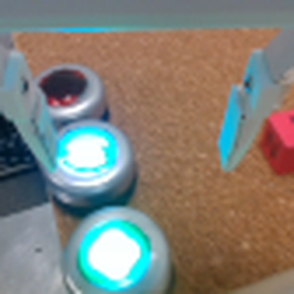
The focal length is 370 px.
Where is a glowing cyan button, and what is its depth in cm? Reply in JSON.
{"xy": [113, 257], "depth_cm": 22.5}
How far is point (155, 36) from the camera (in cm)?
41.5
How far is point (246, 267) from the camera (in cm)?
25.3
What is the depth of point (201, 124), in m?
0.334
